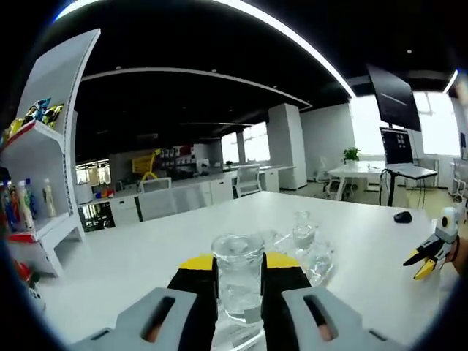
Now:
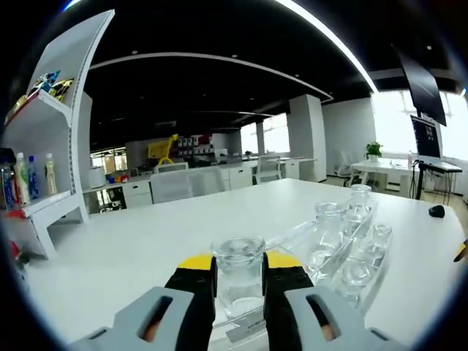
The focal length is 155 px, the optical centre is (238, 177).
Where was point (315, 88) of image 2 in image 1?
[293, 97]
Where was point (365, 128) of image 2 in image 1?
[343, 133]
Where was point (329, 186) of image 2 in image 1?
[300, 197]
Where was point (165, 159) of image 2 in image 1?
[149, 173]
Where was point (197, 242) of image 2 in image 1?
[183, 253]
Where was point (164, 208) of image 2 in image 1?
[153, 225]
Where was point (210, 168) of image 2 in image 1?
[192, 184]
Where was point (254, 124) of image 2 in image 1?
[234, 134]
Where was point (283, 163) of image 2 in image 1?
[262, 172]
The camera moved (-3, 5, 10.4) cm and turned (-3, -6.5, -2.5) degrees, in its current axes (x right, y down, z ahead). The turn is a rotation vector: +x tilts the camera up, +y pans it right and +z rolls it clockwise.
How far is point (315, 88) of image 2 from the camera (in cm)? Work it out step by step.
In image 1: (293, 97)
Lens distortion: too large to triangulate
Depth ≈ 318.8 cm
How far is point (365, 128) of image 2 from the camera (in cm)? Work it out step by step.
In image 1: (343, 133)
Lens distortion: too large to triangulate
Depth ≈ 313.9 cm
